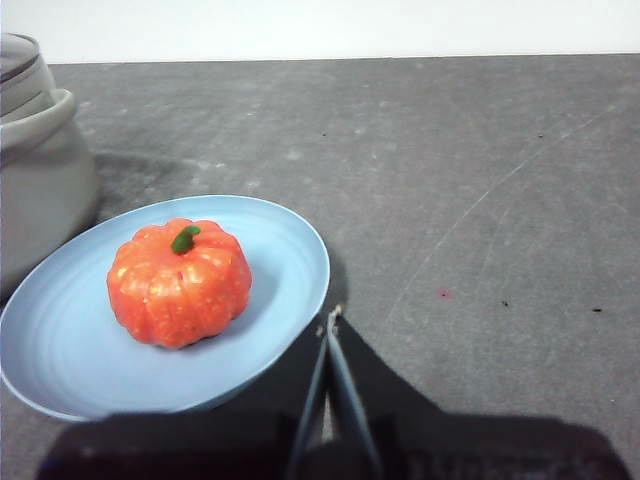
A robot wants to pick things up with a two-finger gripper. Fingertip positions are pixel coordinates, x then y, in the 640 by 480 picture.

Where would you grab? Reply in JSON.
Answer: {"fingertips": [[101, 310], [253, 256]]}

